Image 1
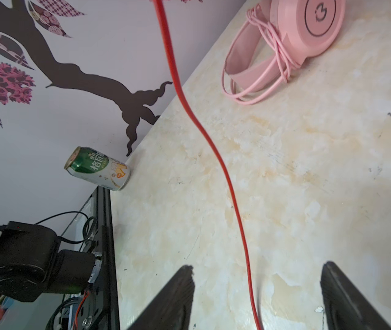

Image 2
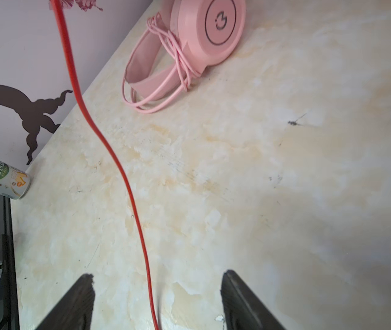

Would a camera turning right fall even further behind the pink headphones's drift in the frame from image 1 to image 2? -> yes
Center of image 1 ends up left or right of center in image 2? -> left
